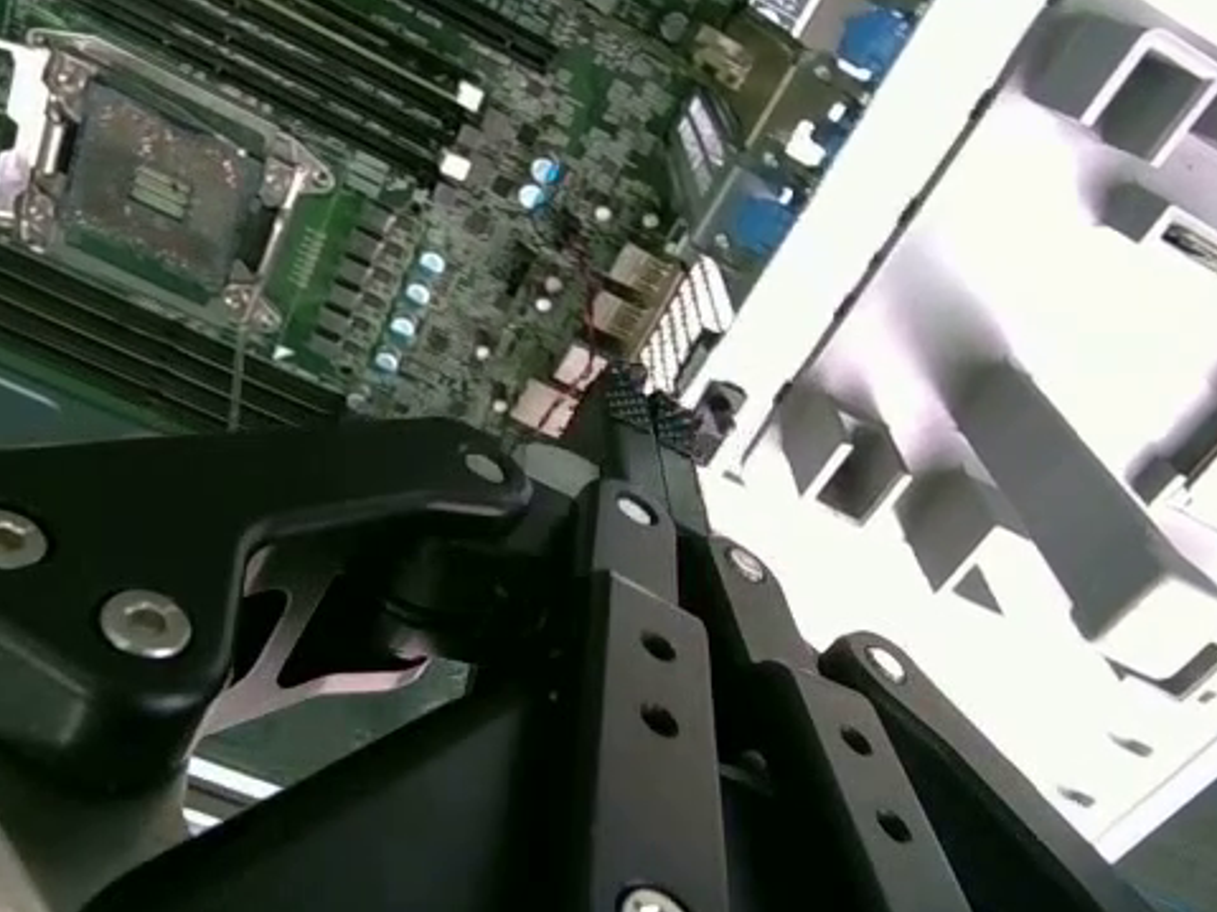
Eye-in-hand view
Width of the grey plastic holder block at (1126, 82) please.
5.0 centimetres
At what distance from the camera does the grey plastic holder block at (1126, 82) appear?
30.8 centimetres
